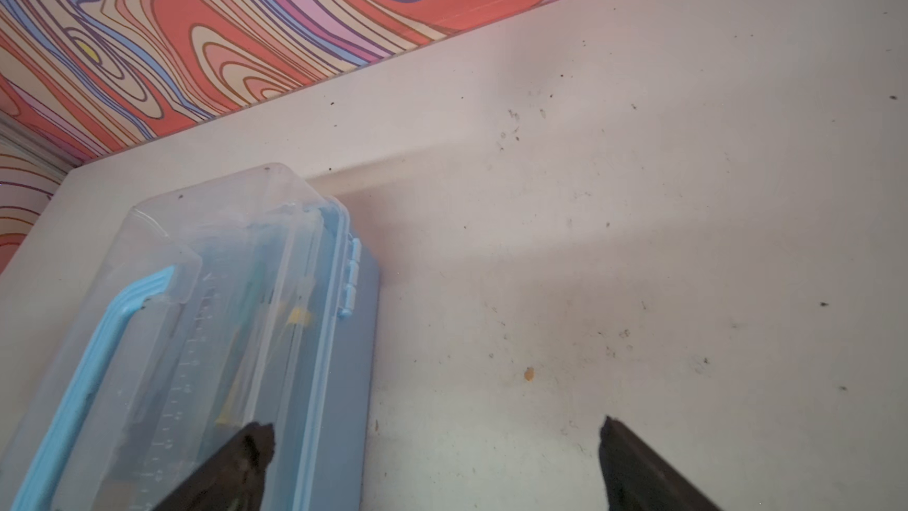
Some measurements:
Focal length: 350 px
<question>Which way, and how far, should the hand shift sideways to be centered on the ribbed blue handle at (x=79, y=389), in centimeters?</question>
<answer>Left: 18.1 cm</answer>
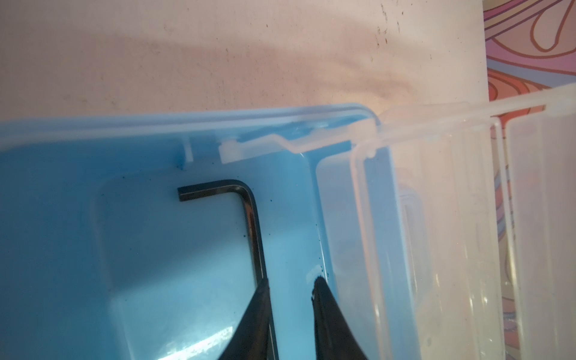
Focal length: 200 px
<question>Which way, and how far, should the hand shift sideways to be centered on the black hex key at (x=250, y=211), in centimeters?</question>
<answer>Left: 2.6 cm</answer>
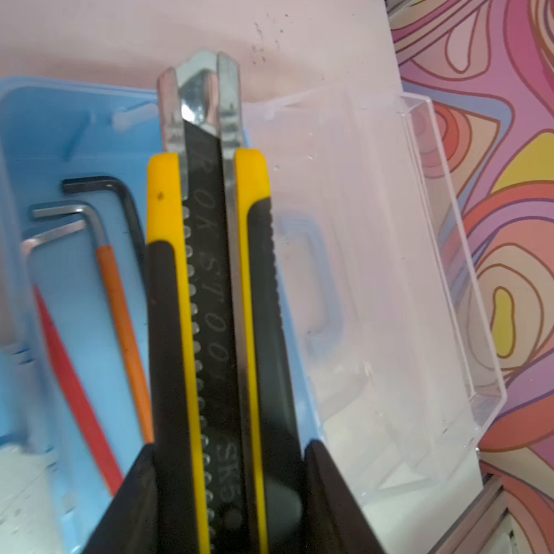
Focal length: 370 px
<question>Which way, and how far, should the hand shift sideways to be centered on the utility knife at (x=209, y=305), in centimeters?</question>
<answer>Left: 0.2 cm</answer>
